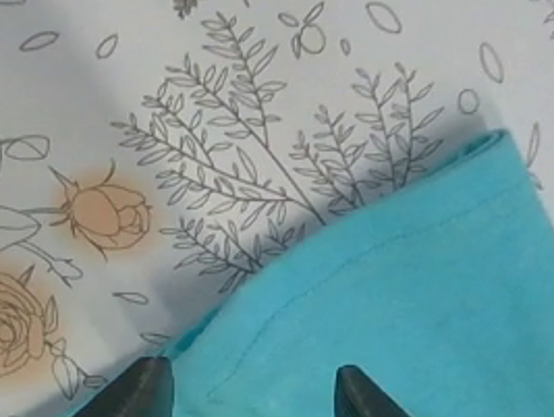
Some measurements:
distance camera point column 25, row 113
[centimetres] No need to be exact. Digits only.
19
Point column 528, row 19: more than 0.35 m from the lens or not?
no
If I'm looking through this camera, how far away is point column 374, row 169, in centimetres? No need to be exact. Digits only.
21
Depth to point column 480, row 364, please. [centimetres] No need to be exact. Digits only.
23
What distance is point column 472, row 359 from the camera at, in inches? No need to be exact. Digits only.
9
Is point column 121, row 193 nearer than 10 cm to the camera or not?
no
